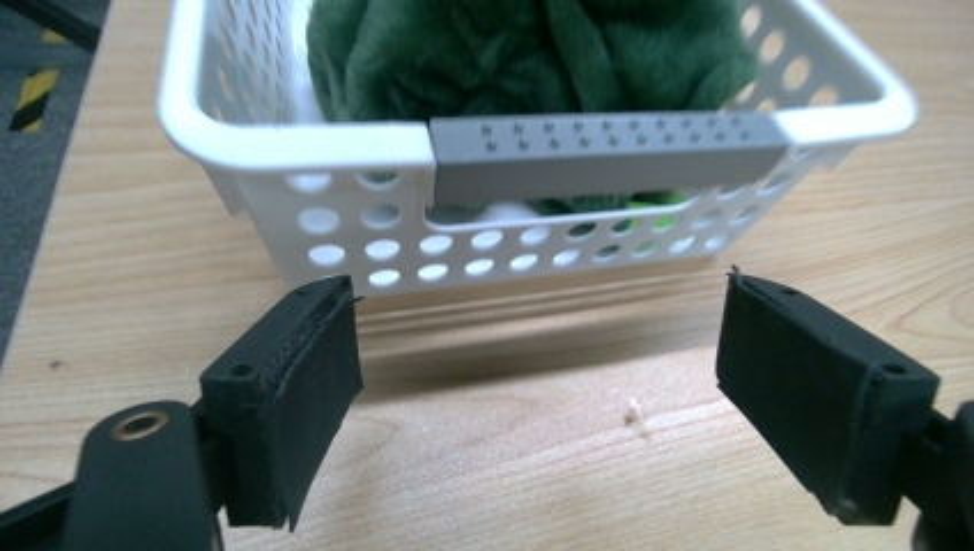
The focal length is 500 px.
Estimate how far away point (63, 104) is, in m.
0.986
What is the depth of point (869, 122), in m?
0.118
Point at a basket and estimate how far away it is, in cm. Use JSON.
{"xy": [357, 193], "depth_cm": 10.6}
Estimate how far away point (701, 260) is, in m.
0.186
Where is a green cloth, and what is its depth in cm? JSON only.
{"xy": [414, 60], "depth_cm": 14.0}
